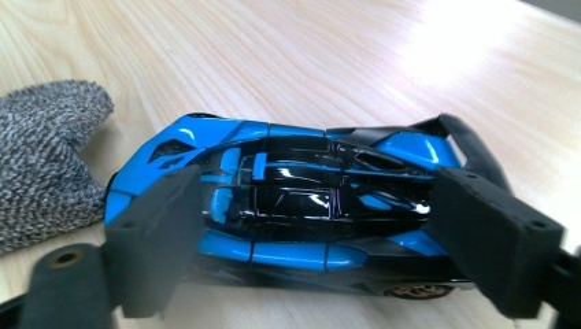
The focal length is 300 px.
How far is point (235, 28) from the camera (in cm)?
22.5
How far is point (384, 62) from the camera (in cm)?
20.4
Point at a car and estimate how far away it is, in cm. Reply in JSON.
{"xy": [315, 193], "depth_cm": 10.1}
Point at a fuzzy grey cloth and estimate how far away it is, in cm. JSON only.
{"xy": [54, 113], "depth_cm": 11.5}
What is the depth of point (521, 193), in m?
0.14
